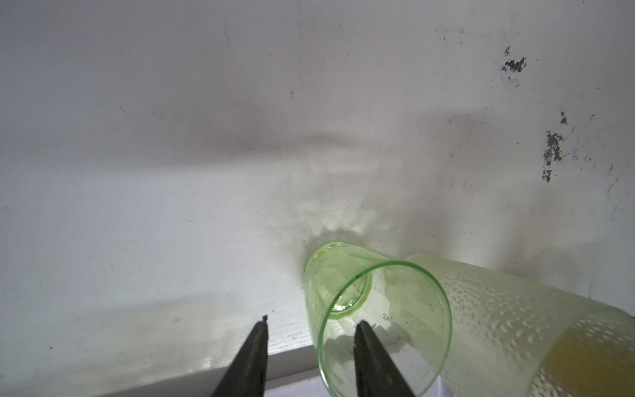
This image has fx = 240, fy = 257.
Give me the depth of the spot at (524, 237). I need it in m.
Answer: The camera is separated from the spot at (524, 237) by 0.242 meters.
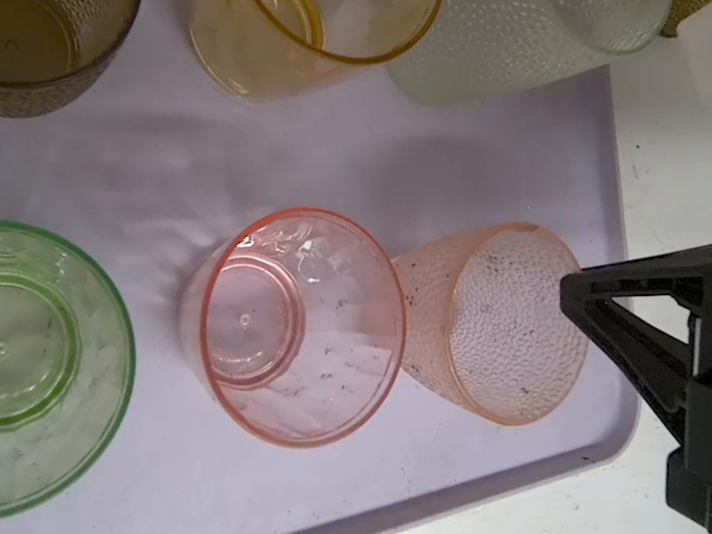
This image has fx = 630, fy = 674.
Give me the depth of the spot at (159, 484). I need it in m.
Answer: The camera is separated from the spot at (159, 484) by 0.258 meters.
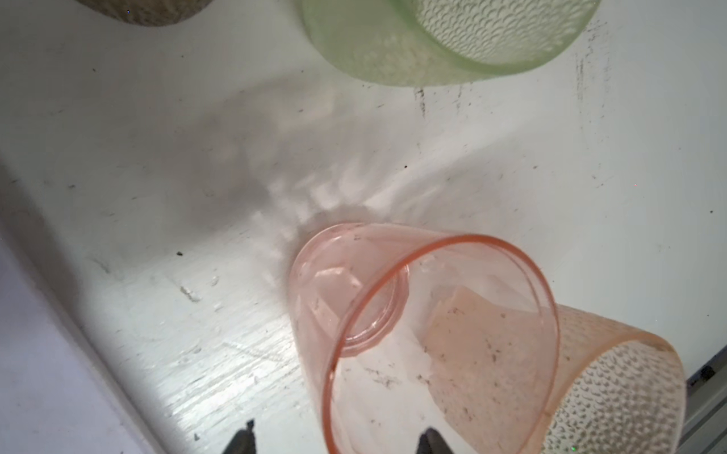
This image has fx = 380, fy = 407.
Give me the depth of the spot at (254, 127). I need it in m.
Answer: The camera is separated from the spot at (254, 127) by 0.144 meters.
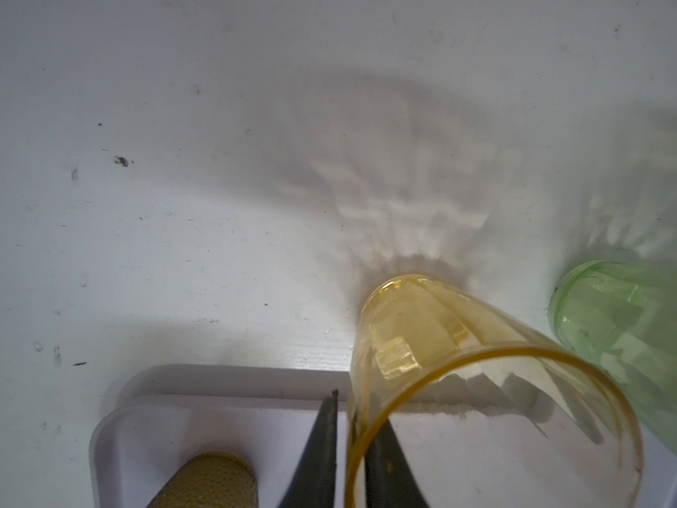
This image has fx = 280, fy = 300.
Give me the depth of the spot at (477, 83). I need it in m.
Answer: The camera is separated from the spot at (477, 83) by 0.136 meters.
